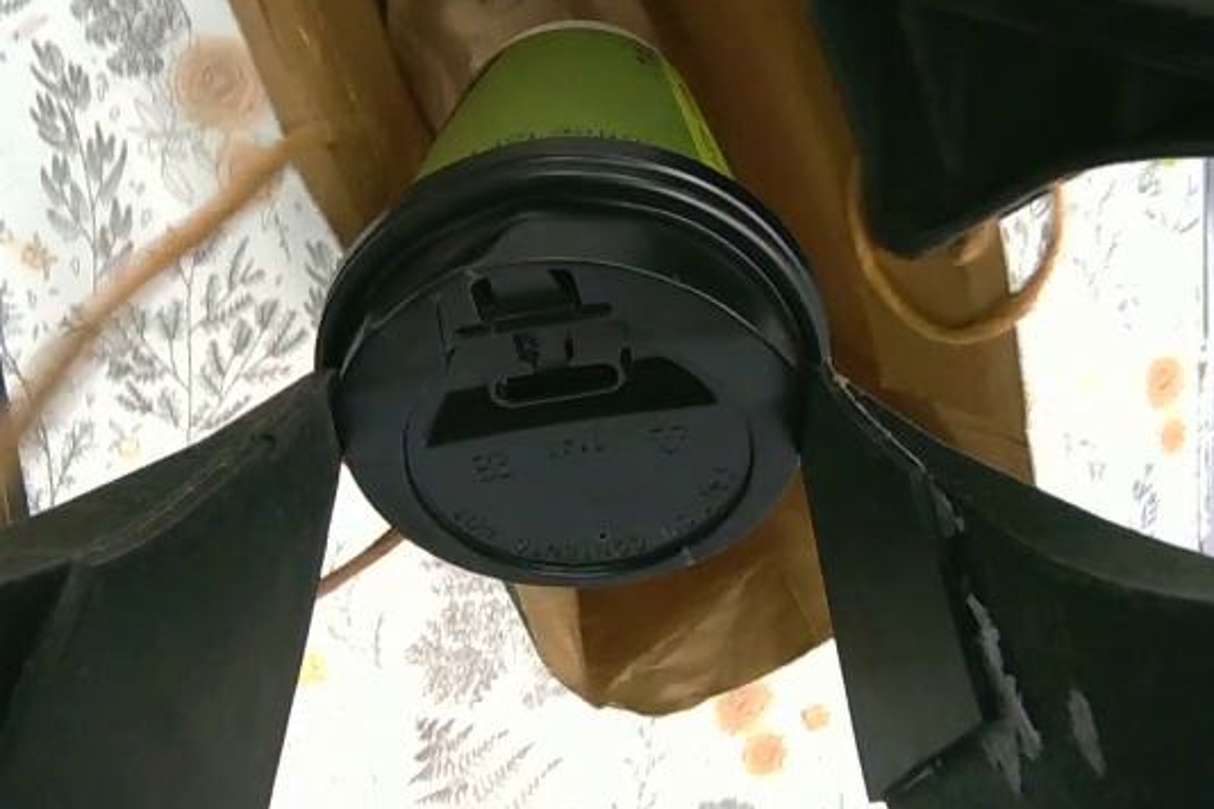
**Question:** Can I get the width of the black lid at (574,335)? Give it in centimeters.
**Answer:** 7.6 cm.

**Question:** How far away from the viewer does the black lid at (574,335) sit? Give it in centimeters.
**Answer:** 13.1 cm.

